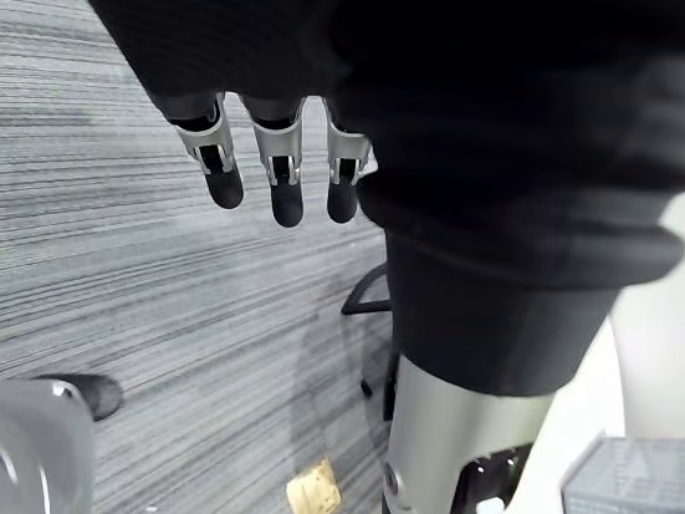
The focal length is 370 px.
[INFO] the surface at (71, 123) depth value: 0.57 metres
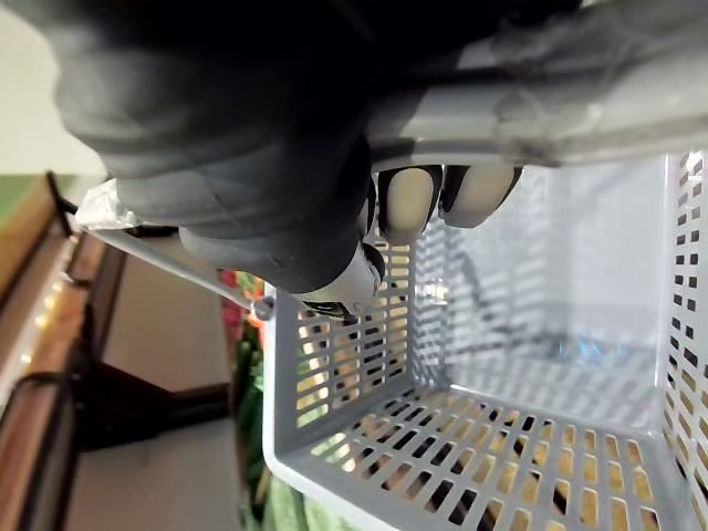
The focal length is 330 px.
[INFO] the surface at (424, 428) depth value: 0.29 metres
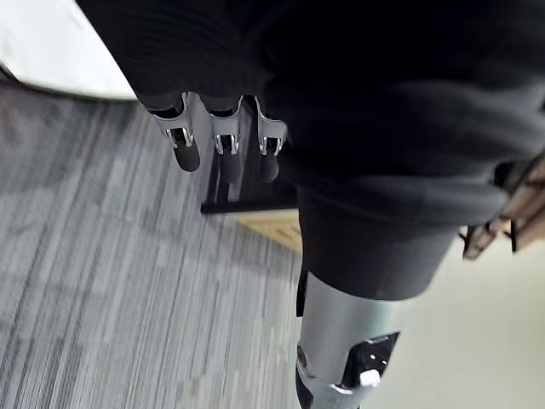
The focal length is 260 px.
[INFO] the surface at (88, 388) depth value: 0.62 metres
